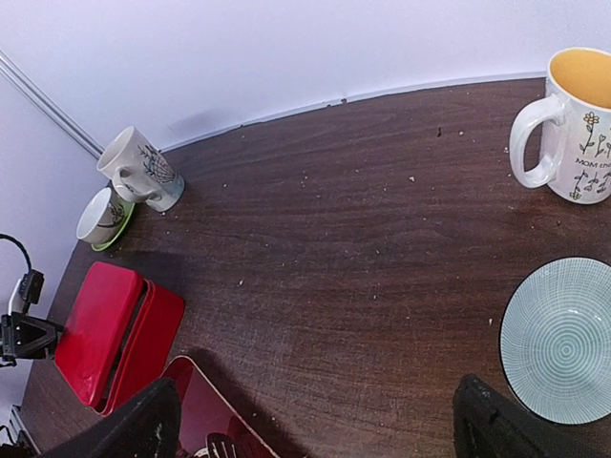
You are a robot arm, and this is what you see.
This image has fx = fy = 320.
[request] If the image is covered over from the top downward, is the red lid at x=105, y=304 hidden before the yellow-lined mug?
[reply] No.
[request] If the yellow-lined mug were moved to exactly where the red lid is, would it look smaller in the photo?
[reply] Yes.
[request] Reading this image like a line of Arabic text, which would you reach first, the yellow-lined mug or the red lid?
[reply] The yellow-lined mug.
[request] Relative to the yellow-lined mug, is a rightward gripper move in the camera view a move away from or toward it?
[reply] Toward.
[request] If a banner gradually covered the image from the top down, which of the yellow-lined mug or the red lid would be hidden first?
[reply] The yellow-lined mug.
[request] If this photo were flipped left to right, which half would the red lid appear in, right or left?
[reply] Right.
